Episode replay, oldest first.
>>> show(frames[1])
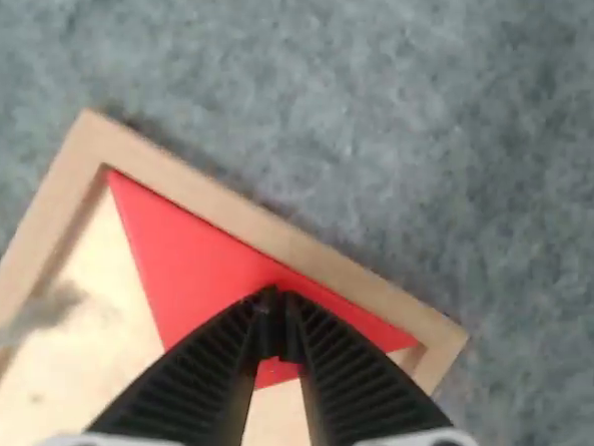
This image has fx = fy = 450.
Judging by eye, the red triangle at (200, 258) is 12.0 centimetres from the camera.
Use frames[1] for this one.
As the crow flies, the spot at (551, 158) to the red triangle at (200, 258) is 10.1 centimetres.
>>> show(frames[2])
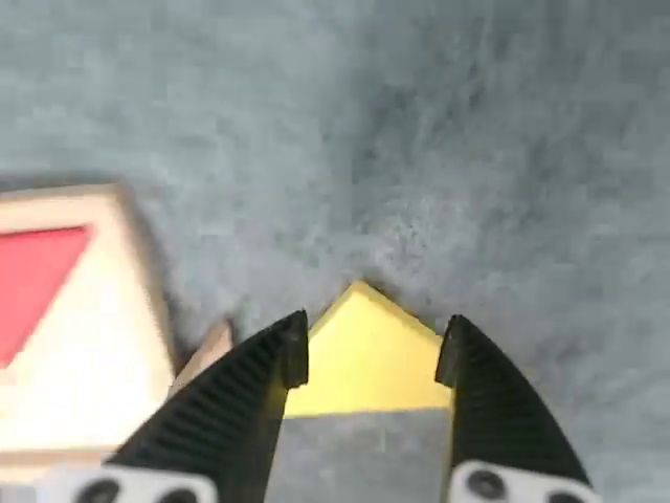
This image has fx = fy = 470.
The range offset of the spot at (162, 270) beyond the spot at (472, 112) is 2.7 centimetres.
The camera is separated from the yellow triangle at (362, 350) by 16.1 centimetres.
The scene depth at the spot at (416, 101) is 12.7 centimetres.
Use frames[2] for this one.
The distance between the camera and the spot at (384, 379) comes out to 16.7 centimetres.
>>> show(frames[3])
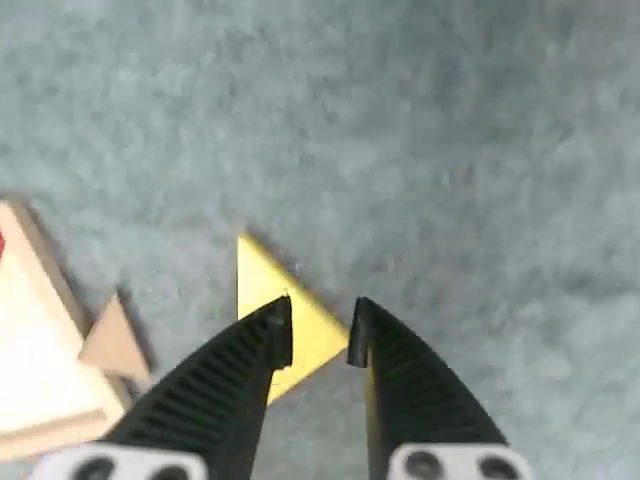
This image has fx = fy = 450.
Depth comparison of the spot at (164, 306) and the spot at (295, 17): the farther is the spot at (164, 306).
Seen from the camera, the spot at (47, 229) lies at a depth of 19.1 centimetres.
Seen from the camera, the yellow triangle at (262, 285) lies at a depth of 18.6 centimetres.
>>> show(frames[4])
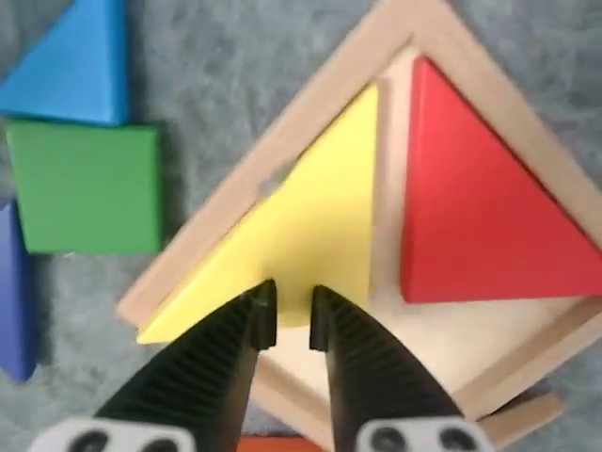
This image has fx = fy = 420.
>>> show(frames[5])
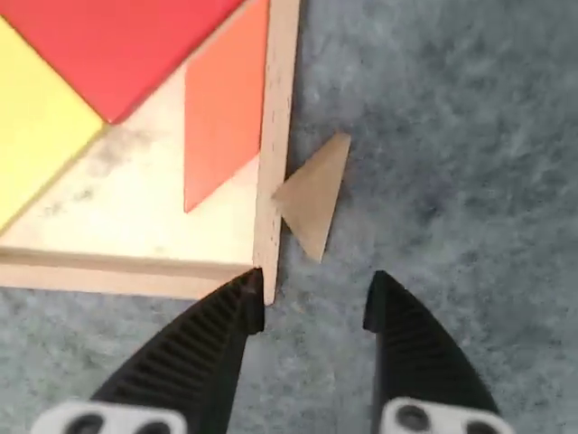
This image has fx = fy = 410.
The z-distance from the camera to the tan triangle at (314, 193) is 14.3 centimetres.
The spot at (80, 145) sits 13.5 centimetres from the camera.
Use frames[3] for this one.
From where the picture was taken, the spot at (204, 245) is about 19.3 centimetres away.
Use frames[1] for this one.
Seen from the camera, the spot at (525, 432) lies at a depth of 14.2 centimetres.
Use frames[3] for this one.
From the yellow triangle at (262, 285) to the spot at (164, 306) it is 5.1 centimetres.
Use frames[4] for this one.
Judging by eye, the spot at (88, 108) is 10.3 centimetres from the camera.
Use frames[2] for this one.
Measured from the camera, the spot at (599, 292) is 15.5 centimetres away.
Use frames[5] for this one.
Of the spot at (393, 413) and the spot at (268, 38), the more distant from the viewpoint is the spot at (268, 38).
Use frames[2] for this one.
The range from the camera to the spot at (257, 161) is 13.7 centimetres.
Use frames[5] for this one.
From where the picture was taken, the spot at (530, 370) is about 17.4 centimetres away.
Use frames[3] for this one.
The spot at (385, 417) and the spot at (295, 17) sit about 13.8 centimetres from each other.
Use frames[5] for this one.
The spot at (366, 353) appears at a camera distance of 17.1 centimetres.
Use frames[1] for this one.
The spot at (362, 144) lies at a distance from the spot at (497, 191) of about 4.1 centimetres.
